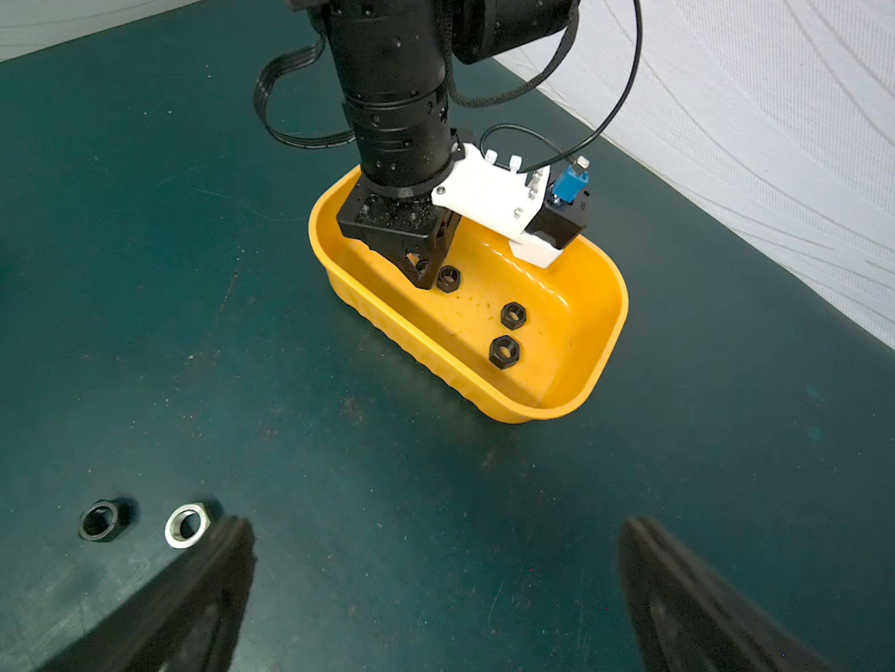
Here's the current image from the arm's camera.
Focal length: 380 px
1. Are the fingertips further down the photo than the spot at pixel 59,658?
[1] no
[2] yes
[1] no
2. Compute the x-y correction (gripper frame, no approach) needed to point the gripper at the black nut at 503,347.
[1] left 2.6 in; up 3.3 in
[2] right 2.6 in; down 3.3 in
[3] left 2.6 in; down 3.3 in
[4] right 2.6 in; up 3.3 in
[2] right 2.6 in; down 3.3 in
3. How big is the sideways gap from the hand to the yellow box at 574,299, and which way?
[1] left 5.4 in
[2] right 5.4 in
[2] right 5.4 in
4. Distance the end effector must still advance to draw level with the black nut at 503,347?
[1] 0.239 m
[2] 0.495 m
[1] 0.239 m
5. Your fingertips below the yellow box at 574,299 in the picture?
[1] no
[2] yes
[2] yes
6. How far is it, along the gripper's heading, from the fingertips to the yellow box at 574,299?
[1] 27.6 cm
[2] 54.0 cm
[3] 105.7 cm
[1] 27.6 cm
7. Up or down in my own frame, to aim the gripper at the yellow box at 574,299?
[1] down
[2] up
[1] down
